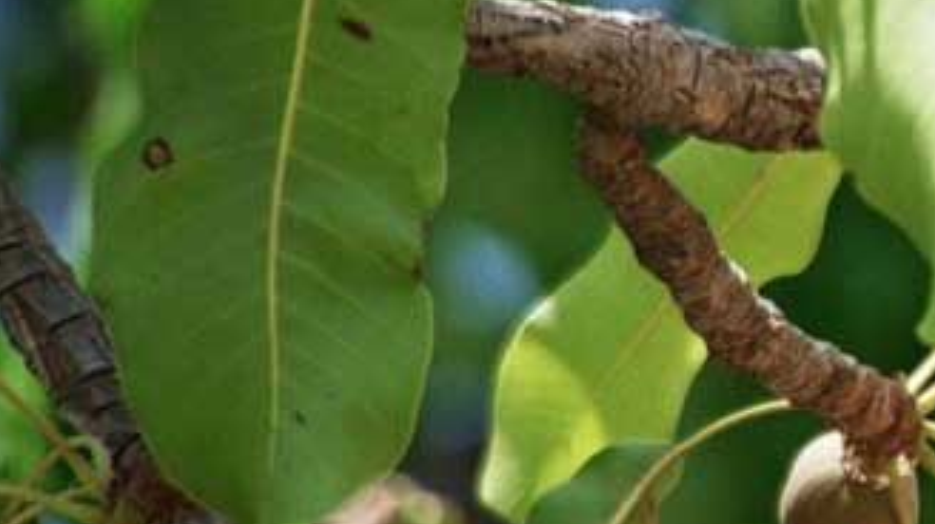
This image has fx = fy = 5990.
Q1. The twig located at (742, 306) — how long is it? (Unit: centimetres) A rough figure will do.
A1. about 9 cm

